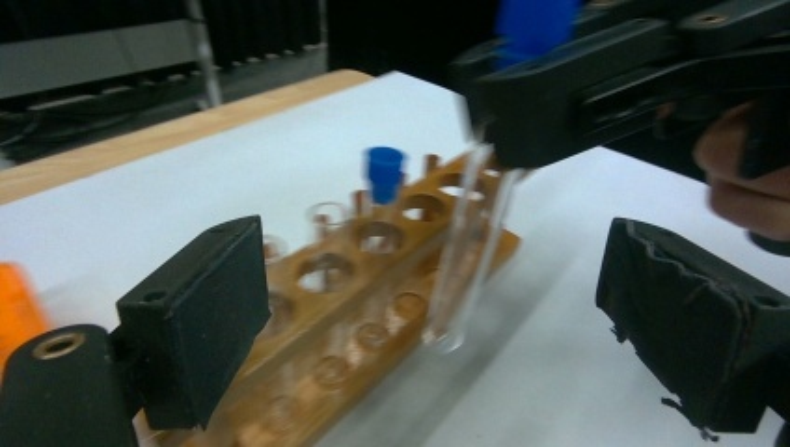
- In the real world, how long is the blue cap at <384, 157>? Roughly is fine.
- About 0.02 m.
